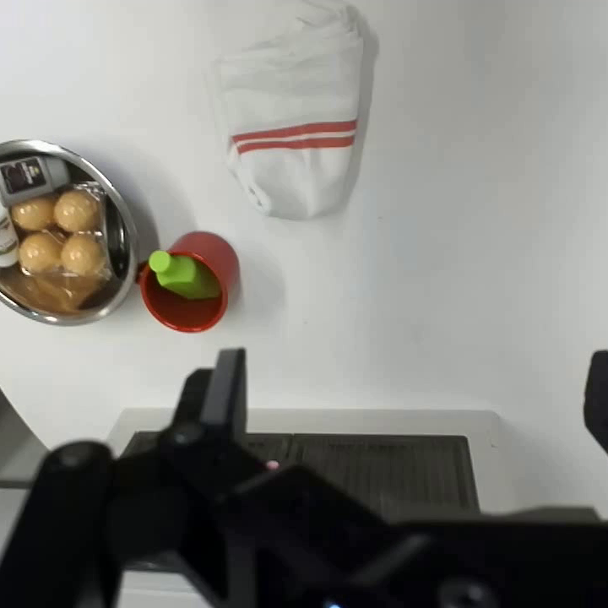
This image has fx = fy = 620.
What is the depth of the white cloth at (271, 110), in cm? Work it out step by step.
True size ≈ 13.2 cm
Endpoints: (222, 110), (360, 110)
Size in pixels = 360 - 222 = 138 px
Distance from the camera = focal length * true size / size in pixels = 620 * 13.2 / 138 = 59.3 cm
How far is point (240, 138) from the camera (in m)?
0.593
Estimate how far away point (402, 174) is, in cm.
61.9
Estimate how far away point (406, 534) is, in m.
0.087
